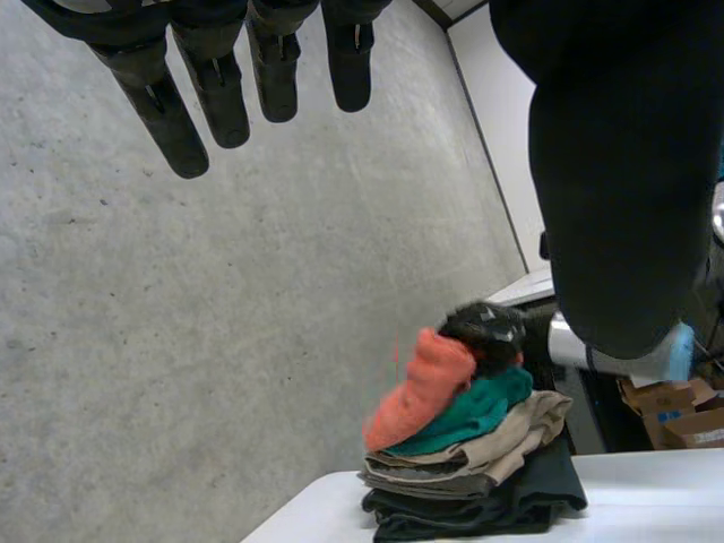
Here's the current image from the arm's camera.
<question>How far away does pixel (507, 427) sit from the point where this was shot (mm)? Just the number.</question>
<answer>519</answer>
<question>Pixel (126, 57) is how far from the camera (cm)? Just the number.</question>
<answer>12.9</answer>
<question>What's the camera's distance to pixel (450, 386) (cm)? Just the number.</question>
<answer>52.0</answer>
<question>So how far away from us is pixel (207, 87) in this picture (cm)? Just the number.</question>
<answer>16.8</answer>
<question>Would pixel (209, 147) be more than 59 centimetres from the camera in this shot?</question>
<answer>yes</answer>
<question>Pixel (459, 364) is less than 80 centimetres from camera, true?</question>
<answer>yes</answer>
